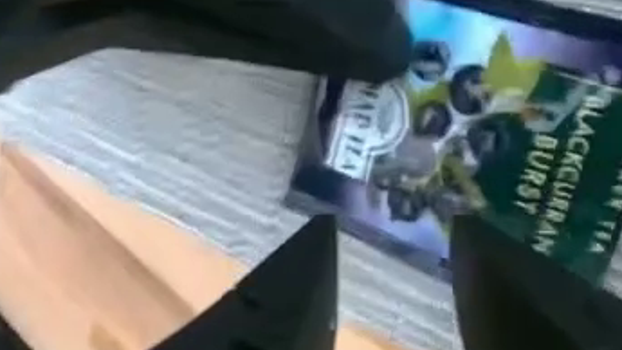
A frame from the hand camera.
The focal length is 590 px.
Estimate how far from the lens the spot at pixel (x=238, y=267) is. I need it in inches. Round it. Answer in a sentence. -> It's 7 inches away.
I'd like to know the distance between the spot at pixel (x=484, y=96) and the spot at pixel (x=238, y=267). I need it in inches. Round it. Tell me briefly. -> Around 4 inches, point to point.
Of the spot at pixel (x=484, y=96) and the spot at pixel (x=20, y=219), which one is farther from the camera? Answer in a sentence. -> The spot at pixel (x=20, y=219) is the farther one.
Is it the case that the spot at pixel (x=619, y=340) is closer to the camera than the spot at pixel (x=334, y=116)? -> yes
Please report the distance between the lens and the spot at pixel (x=233, y=264). I need it in inches. Round it. Answer in a sentence. -> The camera is 7 inches from the spot at pixel (x=233, y=264).
